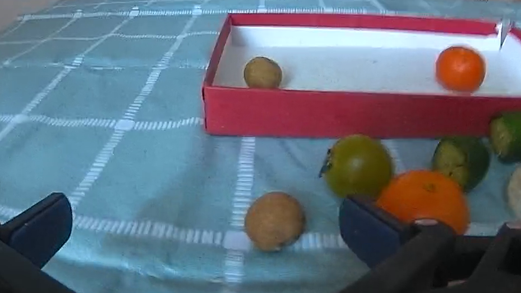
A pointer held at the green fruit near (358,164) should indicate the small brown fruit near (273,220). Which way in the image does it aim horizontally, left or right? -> left
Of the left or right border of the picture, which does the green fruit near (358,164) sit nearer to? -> right
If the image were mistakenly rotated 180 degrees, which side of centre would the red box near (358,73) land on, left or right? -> left
